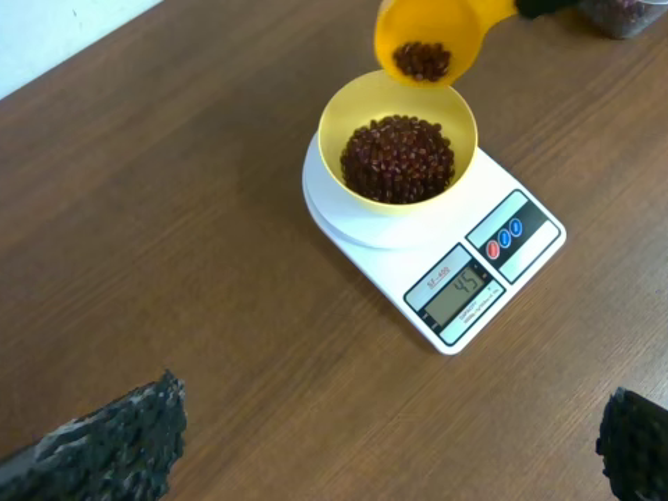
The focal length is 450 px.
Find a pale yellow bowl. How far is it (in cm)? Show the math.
Position in the image: (373, 98)
Endpoints: (318, 127), (470, 163)
Span in pixels = sqrt((470 - 318)**2 + (163 - 127)**2) = 156 px
Real span ~ 12.0 cm
Depth = focal length * real span / span in pixels = 450 * 12.0 / 156 = 34.6 cm
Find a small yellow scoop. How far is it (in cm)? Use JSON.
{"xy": [450, 22], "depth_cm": 26.8}
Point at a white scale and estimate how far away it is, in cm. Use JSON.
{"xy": [452, 256], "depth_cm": 37.4}
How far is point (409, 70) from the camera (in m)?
0.29
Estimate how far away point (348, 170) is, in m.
0.37
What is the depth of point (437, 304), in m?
0.36
